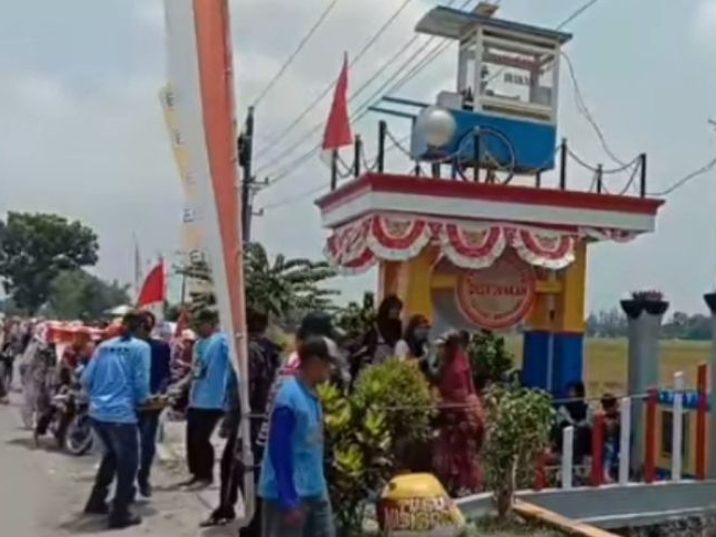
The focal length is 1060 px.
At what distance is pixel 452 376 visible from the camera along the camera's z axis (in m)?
8.80

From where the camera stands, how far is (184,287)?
21.6m

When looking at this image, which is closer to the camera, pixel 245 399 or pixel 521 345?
pixel 245 399

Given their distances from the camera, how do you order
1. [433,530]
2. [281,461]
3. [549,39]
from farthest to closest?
[549,39]
[433,530]
[281,461]

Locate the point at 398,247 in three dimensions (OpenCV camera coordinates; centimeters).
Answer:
(46, -24, 1201)

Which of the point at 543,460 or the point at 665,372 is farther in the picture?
the point at 665,372

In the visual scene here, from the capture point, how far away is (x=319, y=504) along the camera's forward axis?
5.52 metres

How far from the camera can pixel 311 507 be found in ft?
18.0

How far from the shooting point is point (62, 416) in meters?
13.8

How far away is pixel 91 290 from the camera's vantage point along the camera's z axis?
60.4 m

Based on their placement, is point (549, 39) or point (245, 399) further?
point (549, 39)

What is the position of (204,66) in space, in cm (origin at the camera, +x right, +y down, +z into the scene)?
(-100, -132, 697)

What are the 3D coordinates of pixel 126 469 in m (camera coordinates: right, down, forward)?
(-1.90, 1.65, 8.72)

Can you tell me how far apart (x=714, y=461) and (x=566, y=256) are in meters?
3.17

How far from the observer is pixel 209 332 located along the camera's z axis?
33.4 ft

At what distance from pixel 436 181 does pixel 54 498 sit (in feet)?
17.4

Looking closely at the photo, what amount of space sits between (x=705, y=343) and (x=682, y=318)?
1.69 meters

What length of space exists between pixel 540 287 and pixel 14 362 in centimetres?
1308

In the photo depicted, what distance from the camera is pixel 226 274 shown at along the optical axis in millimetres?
7076

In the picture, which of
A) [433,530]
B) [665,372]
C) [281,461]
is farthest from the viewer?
[665,372]

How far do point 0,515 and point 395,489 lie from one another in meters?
4.16

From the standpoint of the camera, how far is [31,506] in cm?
981

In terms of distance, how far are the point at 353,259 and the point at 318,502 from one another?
7.40 m
